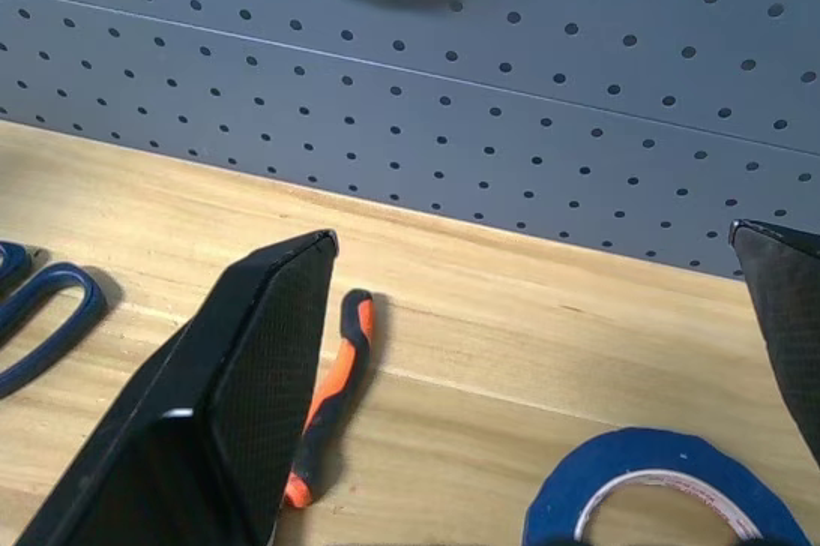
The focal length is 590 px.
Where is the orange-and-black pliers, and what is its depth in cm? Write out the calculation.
Pixel: (335, 393)
Edge pixels: (301, 507), (368, 292)
Size in pixels = sqrt((368 - 301)^2 + (507 - 292)^2) = 225 px
True size ≈ 9.6 cm
Depth = focal length * true size / size in pixels = 590 * 9.6 / 225 = 25.2 cm
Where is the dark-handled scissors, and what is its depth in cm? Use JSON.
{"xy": [62, 276], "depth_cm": 27.5}
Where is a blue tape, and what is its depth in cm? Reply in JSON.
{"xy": [658, 456], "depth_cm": 23.6}
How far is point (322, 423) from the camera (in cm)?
23.6
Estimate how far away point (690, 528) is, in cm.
23.1
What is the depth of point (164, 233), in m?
0.303
